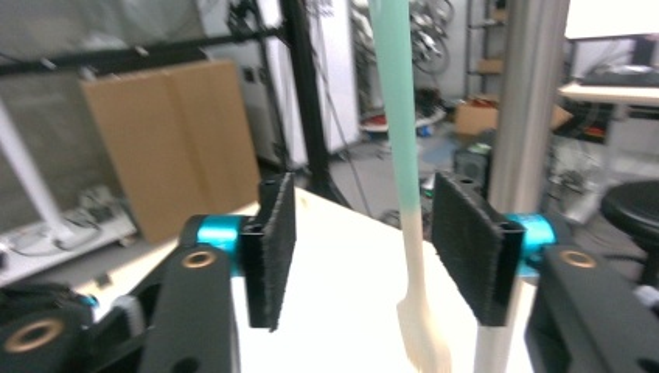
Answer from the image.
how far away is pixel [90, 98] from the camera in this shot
1566 millimeters

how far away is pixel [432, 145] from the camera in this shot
2733 millimeters

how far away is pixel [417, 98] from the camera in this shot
3206 millimeters

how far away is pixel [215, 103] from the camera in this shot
1926 millimeters

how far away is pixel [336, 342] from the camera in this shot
403 millimeters

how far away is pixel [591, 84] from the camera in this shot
1322 millimeters

